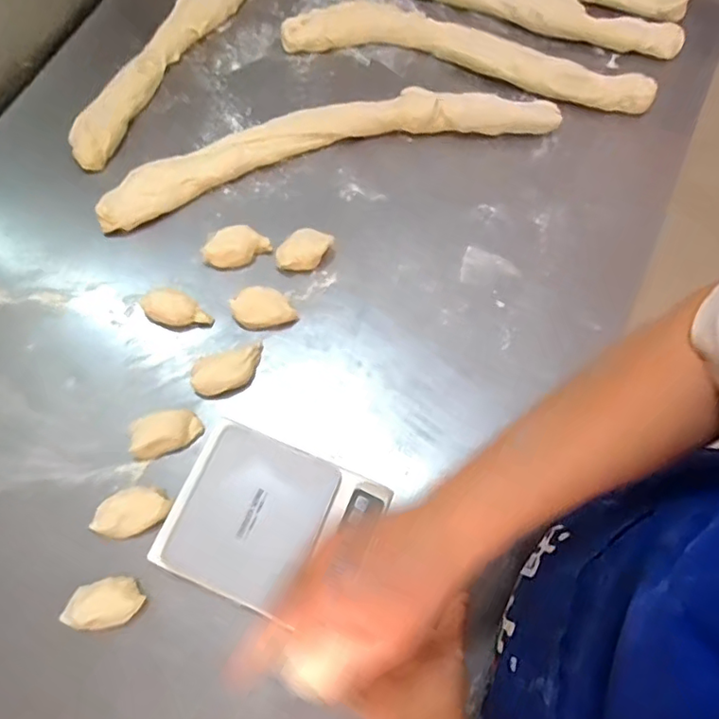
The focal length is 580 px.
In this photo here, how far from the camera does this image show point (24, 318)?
0.626 meters

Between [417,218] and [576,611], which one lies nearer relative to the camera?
[576,611]

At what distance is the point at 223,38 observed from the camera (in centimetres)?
78.2

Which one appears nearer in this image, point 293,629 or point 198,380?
point 293,629

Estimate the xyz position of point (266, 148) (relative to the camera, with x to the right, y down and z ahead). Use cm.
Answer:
(-11.1, -25.2, 69.2)

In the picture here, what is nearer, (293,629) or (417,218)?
(293,629)

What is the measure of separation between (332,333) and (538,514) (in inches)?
12.84

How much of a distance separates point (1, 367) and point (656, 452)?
61.4cm

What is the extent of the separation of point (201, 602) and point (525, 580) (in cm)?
28.9

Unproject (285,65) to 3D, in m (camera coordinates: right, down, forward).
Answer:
(-0.098, -0.386, 0.765)

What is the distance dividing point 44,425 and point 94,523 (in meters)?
0.127

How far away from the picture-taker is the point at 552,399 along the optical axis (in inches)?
14.97

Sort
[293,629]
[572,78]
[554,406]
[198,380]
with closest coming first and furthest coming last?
[293,629]
[554,406]
[198,380]
[572,78]

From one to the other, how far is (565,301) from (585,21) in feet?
1.376

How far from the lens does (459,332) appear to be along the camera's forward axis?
2.109 ft

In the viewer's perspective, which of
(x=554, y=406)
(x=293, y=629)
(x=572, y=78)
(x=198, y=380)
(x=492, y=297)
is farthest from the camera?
(x=572, y=78)

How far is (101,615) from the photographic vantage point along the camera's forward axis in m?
0.517

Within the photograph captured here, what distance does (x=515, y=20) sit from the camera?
31.16 inches

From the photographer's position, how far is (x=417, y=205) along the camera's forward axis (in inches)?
27.33

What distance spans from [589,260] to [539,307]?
8.7 cm

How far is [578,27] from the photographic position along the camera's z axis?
2.576ft

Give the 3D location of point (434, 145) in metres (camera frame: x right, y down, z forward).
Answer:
(0.093, -0.266, 0.721)

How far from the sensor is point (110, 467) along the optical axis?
585 mm
